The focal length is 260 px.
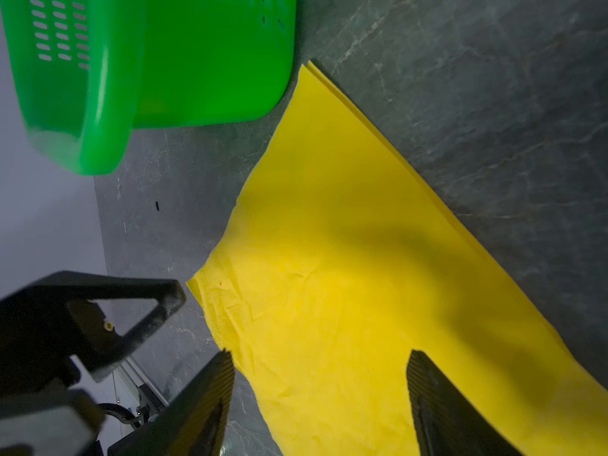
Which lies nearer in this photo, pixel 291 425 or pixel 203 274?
pixel 291 425

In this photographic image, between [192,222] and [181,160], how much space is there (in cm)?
5.8

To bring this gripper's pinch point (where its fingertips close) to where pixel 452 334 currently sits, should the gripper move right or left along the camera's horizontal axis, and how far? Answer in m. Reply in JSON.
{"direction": "right", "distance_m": 0.058}

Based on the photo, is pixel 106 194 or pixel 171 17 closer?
pixel 171 17

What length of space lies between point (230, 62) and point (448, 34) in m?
0.096

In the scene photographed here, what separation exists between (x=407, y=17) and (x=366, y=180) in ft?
0.220

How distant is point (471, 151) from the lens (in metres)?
0.096

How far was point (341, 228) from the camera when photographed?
0.454 feet

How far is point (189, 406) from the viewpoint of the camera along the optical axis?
0.229 feet

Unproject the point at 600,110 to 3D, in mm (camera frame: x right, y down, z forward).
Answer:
(91, -34, 71)

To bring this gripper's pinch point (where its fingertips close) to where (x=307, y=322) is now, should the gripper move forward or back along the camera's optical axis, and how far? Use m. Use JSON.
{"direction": "forward", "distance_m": 0.070}

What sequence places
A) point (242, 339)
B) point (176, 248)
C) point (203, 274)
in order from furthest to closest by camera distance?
point (176, 248) → point (203, 274) → point (242, 339)

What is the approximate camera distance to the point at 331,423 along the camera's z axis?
0.533ft

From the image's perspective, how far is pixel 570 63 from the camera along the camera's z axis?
74 mm

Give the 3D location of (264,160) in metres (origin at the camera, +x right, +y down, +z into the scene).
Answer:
(-0.026, -0.043, 0.175)

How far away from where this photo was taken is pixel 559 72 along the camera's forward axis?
7.6 centimetres

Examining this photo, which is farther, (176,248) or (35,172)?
(35,172)

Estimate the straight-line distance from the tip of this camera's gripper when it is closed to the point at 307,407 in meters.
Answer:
0.104

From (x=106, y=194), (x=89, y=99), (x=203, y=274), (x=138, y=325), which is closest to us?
(x=89, y=99)

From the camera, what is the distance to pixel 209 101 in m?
0.129

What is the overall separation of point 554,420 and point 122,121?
189 millimetres

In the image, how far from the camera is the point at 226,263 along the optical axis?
0.732 feet

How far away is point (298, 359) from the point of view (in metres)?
0.177

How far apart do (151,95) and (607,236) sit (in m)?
0.172

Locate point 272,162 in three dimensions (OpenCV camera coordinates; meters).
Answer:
(-0.020, -0.040, 0.169)

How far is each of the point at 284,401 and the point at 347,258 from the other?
0.122 m

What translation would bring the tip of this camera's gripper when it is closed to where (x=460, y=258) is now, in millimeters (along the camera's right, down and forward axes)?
(59, -36, 6)
